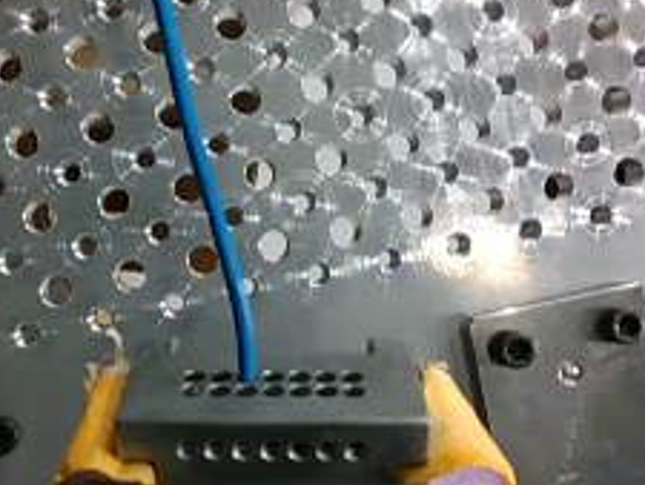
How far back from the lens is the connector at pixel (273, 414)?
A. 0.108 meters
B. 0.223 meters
A
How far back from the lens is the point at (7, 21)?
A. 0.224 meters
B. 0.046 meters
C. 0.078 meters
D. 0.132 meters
A
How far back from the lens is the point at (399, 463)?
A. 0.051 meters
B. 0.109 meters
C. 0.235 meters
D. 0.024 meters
B
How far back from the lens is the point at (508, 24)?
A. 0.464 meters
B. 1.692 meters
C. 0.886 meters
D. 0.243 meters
D
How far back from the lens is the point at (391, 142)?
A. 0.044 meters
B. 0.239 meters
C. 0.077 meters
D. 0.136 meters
B
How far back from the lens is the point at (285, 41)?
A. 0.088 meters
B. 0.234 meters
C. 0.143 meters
B
